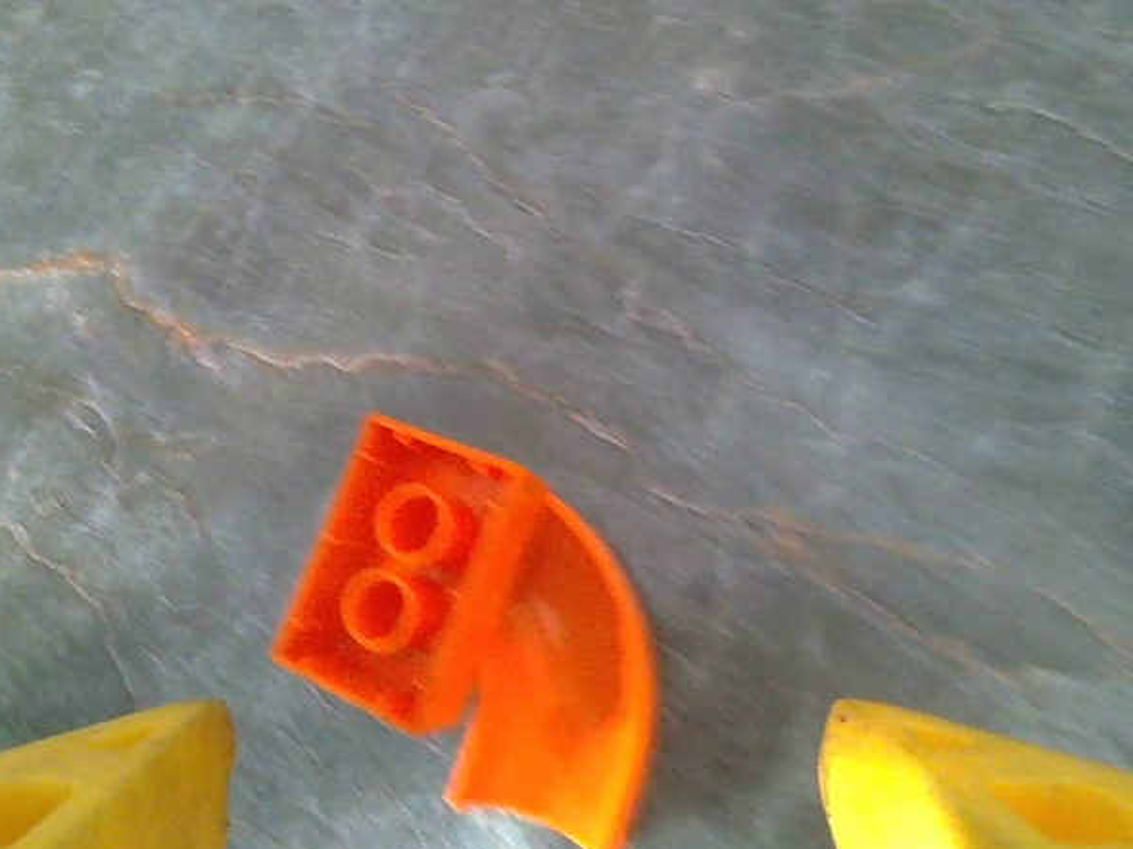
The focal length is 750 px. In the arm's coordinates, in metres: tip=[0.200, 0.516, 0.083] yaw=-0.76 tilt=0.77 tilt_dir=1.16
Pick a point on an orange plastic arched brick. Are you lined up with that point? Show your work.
Orange plastic arched brick: pixel (461, 617)
Where the gripper would land if it went straight down: (615, 710)
Gap right in the image ≈ -0.021 m
Gap up in the image ≈ 0.016 m
Image right, in the arm's axes = (cos(yaw), sin(yaw)) = (cos(-0.76), sin(-0.76)) = (0.725, -0.689)
Image up, in the arm's axes = (-sin(yaw), cos(yaw)) = (0.689, 0.725)
Move = gap right · image right + gap up · image up = -0.021 · (0.725, -0.689) + 0.016 · (0.689, 0.725) = (-0.004, 0.026) m
New position = tip + move = (0.200, 0.516) + (-0.004, 0.026) = (0.196, 0.542) m
Length of the move = √((-0.004)² + 0.026²) = 0.026 m
Lined up (within 0.02 m)? 0.026 ≥ 0.02, so no
